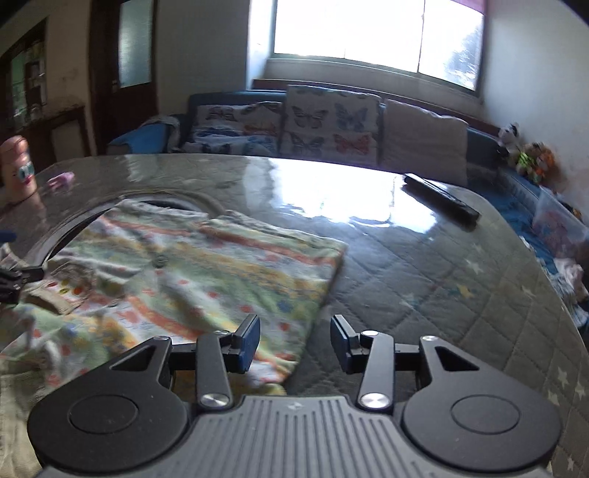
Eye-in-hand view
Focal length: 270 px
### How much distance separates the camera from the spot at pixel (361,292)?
9.5 in

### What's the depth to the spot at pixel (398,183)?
18.7 in

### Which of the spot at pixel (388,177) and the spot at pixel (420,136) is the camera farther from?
The spot at pixel (420,136)

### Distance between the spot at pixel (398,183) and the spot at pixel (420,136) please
50.6 in

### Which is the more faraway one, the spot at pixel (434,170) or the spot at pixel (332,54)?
The spot at pixel (332,54)

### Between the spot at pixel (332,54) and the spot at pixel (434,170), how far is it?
59.3 in

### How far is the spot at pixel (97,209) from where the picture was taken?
13.5 in

